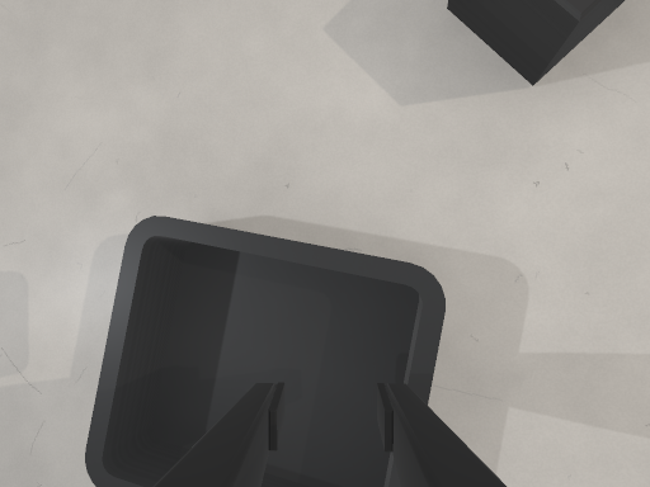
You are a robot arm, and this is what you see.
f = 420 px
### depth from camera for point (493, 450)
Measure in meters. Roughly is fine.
approx. 0.14 m

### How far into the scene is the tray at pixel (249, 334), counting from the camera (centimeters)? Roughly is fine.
approx. 16 cm

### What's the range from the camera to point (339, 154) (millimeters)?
approx. 159 mm

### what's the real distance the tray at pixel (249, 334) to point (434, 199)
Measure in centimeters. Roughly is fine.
approx. 9 cm

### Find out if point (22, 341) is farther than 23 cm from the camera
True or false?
false

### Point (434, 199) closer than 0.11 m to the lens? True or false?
false

